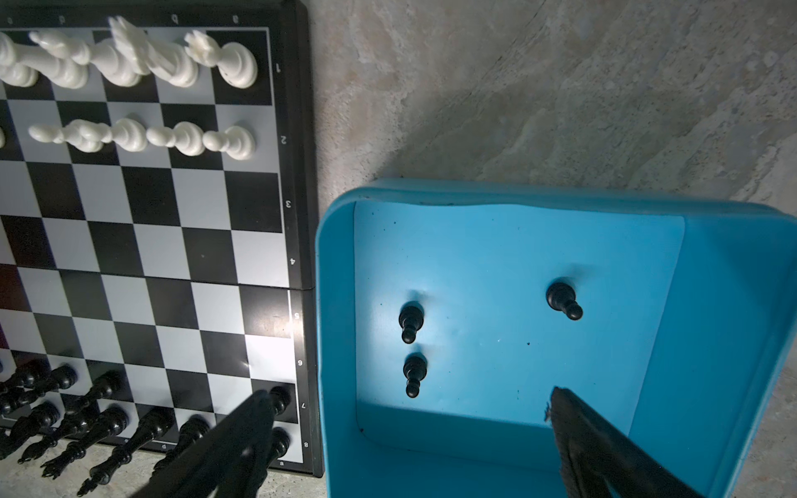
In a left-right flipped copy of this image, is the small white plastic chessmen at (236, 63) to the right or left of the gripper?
Right.
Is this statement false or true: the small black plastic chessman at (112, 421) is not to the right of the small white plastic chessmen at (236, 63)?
True.
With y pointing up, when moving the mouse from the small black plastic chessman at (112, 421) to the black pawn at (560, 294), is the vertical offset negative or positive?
Positive.
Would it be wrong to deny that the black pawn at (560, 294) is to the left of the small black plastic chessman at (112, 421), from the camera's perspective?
No.
